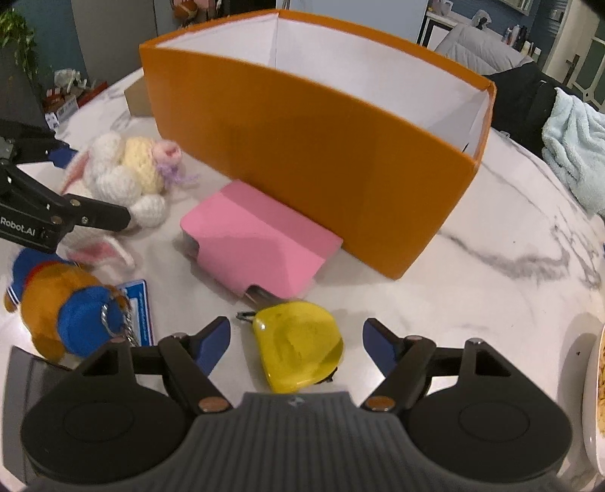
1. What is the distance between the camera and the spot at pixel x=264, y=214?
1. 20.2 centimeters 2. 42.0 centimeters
1
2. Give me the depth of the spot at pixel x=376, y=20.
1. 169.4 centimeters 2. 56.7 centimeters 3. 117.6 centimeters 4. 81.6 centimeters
3
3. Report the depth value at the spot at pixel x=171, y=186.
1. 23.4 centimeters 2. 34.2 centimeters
1
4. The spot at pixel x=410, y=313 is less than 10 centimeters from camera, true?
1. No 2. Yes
1
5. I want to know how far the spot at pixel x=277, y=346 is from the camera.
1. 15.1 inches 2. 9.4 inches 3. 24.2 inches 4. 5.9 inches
4
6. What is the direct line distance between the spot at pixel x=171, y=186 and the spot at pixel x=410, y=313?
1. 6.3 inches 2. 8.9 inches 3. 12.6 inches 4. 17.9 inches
2
